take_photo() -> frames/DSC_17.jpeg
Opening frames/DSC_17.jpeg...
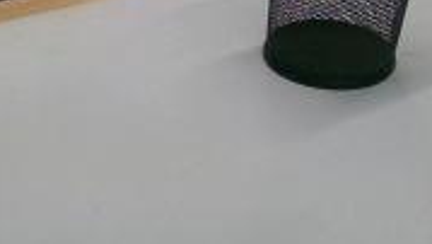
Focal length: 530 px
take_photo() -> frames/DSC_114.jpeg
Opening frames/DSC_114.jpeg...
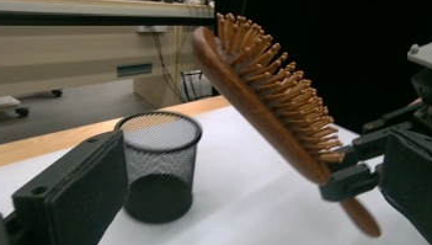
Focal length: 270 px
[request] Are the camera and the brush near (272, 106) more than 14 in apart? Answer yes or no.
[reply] No.
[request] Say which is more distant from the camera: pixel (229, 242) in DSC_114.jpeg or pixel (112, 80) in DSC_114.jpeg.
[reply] Pixel (112, 80) in DSC_114.jpeg.
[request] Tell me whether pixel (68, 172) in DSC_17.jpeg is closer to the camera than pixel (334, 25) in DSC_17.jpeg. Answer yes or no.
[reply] Yes.
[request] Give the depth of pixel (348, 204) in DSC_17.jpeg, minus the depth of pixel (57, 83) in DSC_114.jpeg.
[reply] -42.7 in.
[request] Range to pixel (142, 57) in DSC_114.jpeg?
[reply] About 60.9 in.
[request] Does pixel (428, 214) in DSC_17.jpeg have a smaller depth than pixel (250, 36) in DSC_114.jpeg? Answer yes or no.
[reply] No.
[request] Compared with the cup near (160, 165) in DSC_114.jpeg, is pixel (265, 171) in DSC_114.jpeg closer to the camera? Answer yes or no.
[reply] No.
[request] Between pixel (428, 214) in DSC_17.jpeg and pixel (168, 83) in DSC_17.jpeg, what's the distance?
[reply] About 6.3 in.
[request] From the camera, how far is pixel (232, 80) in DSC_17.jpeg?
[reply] About 12.9 in.
